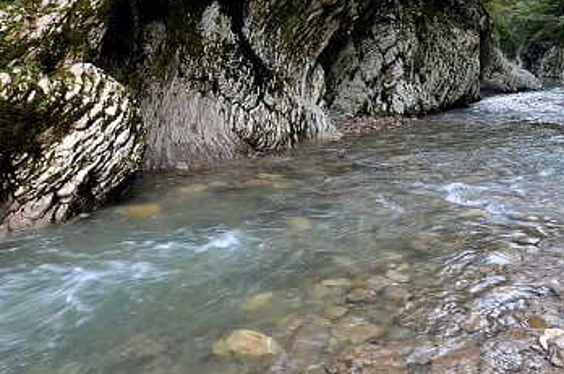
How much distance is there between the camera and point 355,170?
23.7ft

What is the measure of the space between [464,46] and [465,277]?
47.9 ft

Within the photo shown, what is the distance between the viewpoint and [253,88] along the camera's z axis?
28.3ft

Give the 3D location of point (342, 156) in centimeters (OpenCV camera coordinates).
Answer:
(100, -52, 829)

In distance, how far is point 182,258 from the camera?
4.25 metres

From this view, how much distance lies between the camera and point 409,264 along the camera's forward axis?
12.6 ft

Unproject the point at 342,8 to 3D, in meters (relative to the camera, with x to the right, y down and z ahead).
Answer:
(1.30, -3.77, 10.61)

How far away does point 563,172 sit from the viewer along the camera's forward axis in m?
6.52

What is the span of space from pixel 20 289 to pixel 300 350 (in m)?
2.16

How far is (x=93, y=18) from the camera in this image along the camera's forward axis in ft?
18.0

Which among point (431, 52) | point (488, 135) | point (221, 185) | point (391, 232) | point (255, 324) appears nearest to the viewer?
point (255, 324)

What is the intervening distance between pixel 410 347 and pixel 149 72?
5442 millimetres

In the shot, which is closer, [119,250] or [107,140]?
[119,250]

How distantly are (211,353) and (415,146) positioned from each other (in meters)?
6.92

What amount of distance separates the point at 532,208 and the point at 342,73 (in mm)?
8472

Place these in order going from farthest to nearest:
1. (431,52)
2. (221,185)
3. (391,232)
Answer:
(431,52) > (221,185) > (391,232)

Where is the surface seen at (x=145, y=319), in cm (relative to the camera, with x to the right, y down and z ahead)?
(-83, 80, 328)

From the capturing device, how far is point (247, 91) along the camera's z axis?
8478 mm

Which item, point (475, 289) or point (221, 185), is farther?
point (221, 185)

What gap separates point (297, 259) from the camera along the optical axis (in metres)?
4.10

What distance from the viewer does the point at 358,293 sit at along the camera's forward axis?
3.43 meters

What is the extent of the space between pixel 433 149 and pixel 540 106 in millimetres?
8688

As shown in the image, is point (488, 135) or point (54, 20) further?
point (488, 135)
